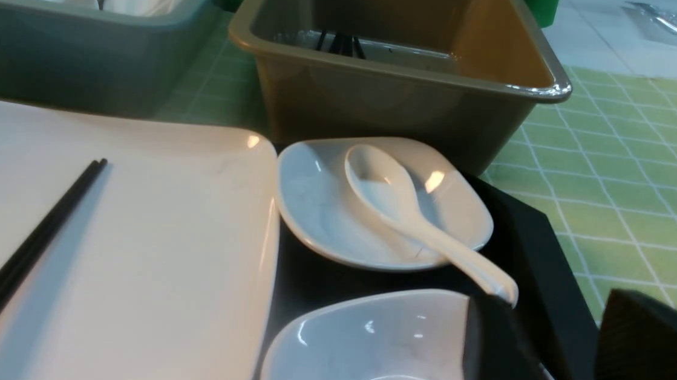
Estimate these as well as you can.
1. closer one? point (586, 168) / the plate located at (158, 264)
the plate located at (158, 264)
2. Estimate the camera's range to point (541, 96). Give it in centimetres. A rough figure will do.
35 centimetres
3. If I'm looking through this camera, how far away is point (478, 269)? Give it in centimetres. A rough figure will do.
29 centimetres
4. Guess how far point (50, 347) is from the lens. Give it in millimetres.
257 millimetres
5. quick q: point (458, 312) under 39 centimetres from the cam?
yes
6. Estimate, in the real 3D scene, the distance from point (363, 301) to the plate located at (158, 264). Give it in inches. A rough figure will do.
5 inches
